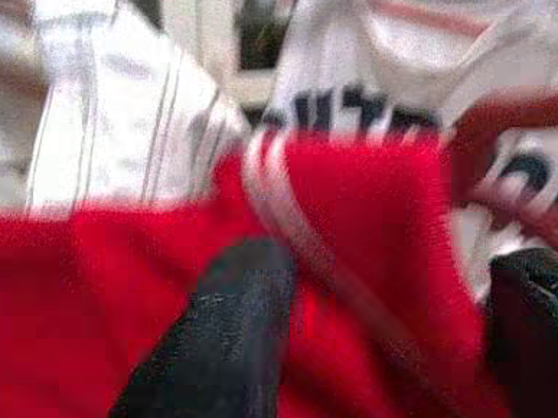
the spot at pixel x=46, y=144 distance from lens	374 millimetres
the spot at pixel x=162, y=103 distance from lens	368 millimetres
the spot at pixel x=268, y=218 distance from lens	118 millimetres
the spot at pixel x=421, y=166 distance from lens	98 millimetres
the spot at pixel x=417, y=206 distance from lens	97 millimetres
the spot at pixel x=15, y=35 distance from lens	387 millimetres
